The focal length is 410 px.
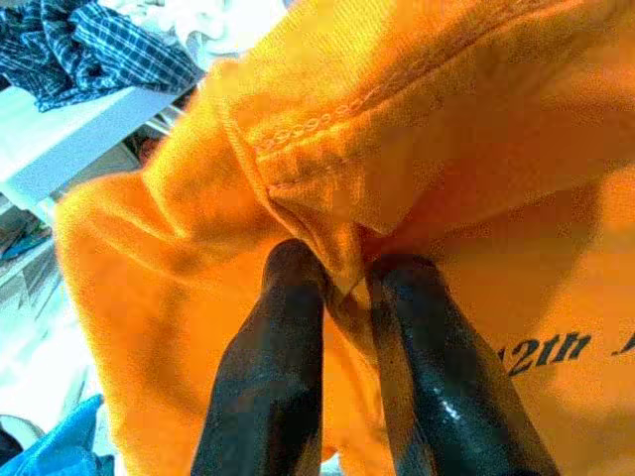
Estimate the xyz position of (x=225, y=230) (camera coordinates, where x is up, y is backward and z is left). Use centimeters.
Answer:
(0.1, -8.5, 2.1)

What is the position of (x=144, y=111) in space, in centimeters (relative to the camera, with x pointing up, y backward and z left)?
(16.0, -50.9, 22.8)

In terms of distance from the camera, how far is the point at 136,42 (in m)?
0.48

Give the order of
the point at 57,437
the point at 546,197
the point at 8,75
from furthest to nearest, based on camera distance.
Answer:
the point at 8,75 → the point at 57,437 → the point at 546,197

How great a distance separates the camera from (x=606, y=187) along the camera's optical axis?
0.09 meters

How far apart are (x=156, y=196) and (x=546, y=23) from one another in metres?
0.08

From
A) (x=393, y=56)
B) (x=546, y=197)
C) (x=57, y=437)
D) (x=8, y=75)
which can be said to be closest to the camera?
(x=393, y=56)

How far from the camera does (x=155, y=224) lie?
90 millimetres

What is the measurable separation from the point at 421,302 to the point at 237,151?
4.0 cm

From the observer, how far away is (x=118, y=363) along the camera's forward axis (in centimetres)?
10.7

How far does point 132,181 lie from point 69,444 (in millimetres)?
334

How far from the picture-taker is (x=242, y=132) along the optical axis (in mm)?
65

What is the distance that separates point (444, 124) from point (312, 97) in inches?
0.85

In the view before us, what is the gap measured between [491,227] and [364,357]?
4.3cm

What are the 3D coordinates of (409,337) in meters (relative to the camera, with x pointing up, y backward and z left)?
(-0.016, -0.065, -0.014)

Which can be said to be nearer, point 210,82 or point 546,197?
point 210,82

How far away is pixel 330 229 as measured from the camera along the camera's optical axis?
0.07 metres

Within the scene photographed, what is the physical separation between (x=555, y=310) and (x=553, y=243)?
0.03 metres

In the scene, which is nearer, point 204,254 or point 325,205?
point 325,205

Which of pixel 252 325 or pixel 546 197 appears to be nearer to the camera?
pixel 252 325

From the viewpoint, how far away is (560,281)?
0.11 metres

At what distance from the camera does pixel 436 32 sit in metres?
0.06

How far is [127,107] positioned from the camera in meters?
0.50
